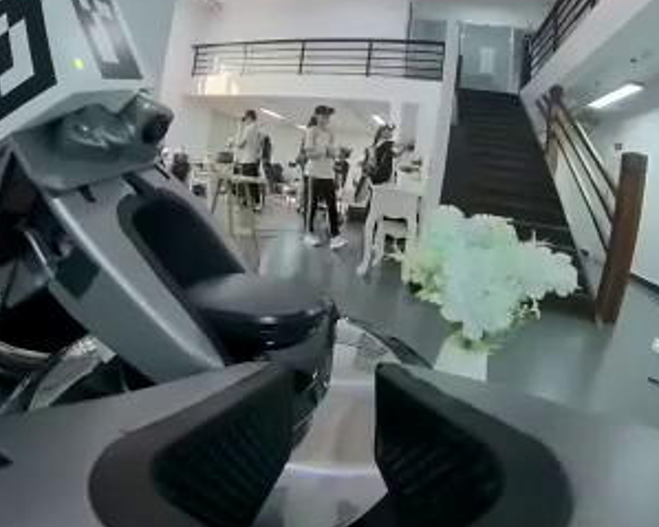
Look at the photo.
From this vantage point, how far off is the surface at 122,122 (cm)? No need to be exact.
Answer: Close to 13 centimeters.
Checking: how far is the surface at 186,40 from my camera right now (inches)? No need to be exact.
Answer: Its depth is about 237 inches.
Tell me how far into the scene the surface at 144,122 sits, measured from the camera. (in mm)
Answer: 139 millimeters from the camera.
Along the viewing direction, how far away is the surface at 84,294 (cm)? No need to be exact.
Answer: 11 centimeters.
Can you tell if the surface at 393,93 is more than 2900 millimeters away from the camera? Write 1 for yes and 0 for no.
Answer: 1
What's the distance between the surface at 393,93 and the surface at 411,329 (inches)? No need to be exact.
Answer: Looks like 206 inches.
